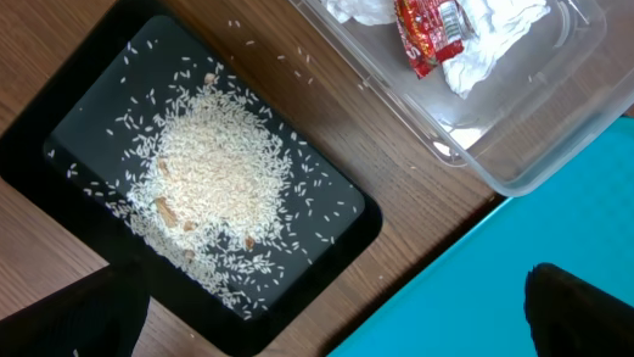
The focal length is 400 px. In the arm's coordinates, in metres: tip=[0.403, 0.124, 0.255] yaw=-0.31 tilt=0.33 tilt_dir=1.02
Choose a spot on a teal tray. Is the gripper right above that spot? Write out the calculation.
Teal tray: pixel (623, 222)
Going straight down, the gripper lands at: (315, 135)
Offset right in the image ~ 0.301 m
Offset up in the image ~ -0.085 m
Image right, in the arm's axes = (cos(yaw), sin(yaw)) = (cos(-0.31), sin(-0.31)) = (0.952, -0.305)
Image up, in the arm's axes = (-sin(yaw), cos(yaw)) = (0.305, 0.952)
Move = offset right * image right + offset up * image up = 0.301 * (0.952, -0.305) + (-0.085) * (0.305, 0.952) = (0.261, -0.173) m
Goal = tip + move = (0.403, 0.124) + (0.261, -0.173) = (0.664, -0.049) m
Distance to move = sqrt(0.261**2 + (-0.173)**2) = 0.313 m
Lined up (within 0.02 m)? 0.313 >= 0.02, so no
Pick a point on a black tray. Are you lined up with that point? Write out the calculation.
Black tray: pixel (52, 139)
Going straight down, the gripper lands at: (315, 135)
Offset right in the image ~ -0.227 m
Offset up in the image ~ -0.002 m
Image right, in the arm's axes = (cos(yaw), sin(yaw)) = (cos(-0.31), sin(-0.31)) = (0.952, -0.305)
Image up, in the arm's axes = (-sin(yaw), cos(yaw)) = (0.305, 0.952)
Move = offset right * image right + offset up * image up = -0.227 * (0.952, -0.305) + (-0.002) * (0.305, 0.952) = (-0.217, 0.067) m
Goal = tip + move = (0.403, 0.124) + (-0.217, 0.067) = (0.186, 0.191) m
Distance to move = sqrt((-0.217)**2 + 0.067**2) = 0.227 m
Lined up (within 0.02 m)? 0.227 >= 0.02, so no
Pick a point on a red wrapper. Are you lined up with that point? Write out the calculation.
Red wrapper: pixel (431, 22)
Going straight down, the gripper lands at: (315, 135)
Offset right in the image ~ 0.093 m
Offset up in the image ~ 0.096 m
Image right, in the arm's axes = (cos(yaw), sin(yaw)) = (cos(-0.31), sin(-0.31)) = (0.952, -0.305)
Image up, in the arm's axes = (-sin(yaw), cos(yaw)) = (0.305, 0.952)
Move = offset right * image right + offset up * image up = 0.093 * (0.952, -0.305) + 0.096 * (0.305, 0.952) = (0.118, 0.063) m
Goal = tip + move = (0.403, 0.124) + (0.118, 0.063) = (0.521, 0.187) m
Distance to move = sqrt(0.118**2 + 0.063**2) = 0.134 m
Lined up (within 0.02 m)? 0.134 >= 0.02, so no
